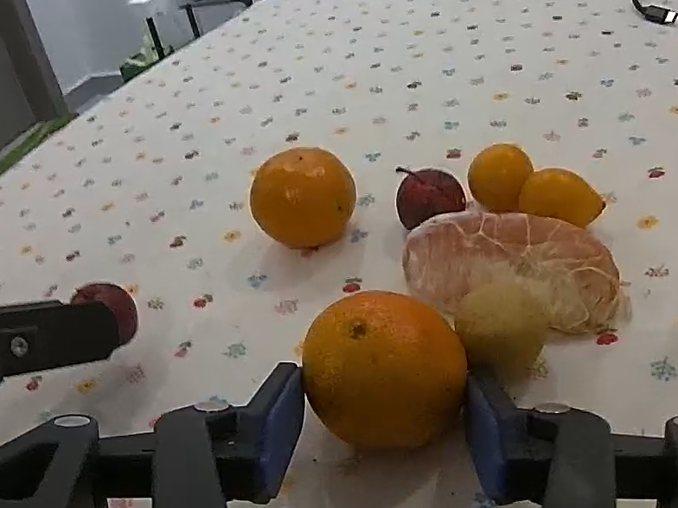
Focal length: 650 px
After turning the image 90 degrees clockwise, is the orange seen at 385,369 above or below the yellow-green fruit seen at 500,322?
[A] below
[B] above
[B] above
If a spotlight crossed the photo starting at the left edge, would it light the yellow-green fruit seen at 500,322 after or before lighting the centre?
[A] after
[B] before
[A] after
